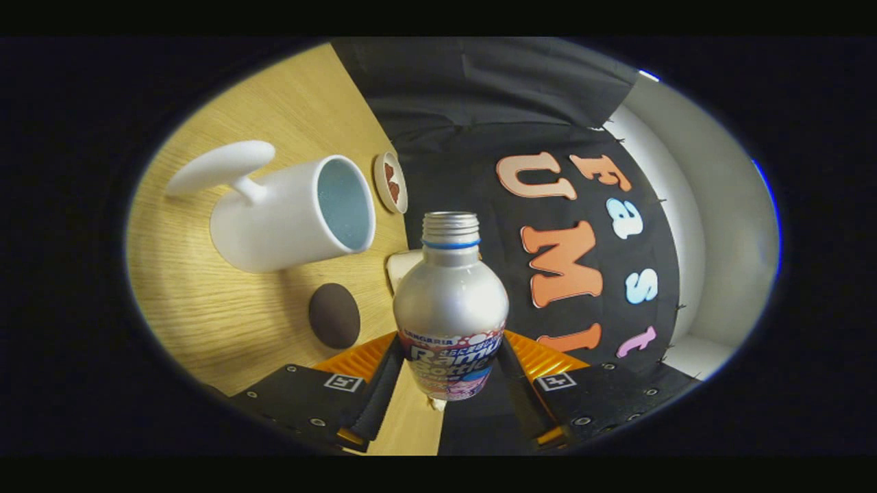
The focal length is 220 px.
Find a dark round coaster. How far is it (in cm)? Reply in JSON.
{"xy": [333, 310], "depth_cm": 21.5}
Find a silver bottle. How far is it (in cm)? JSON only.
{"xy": [452, 298], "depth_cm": 10.2}
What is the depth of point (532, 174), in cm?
65.9
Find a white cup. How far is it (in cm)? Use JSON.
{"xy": [293, 218], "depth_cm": 9.2}
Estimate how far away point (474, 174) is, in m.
0.681
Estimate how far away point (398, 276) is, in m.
0.422
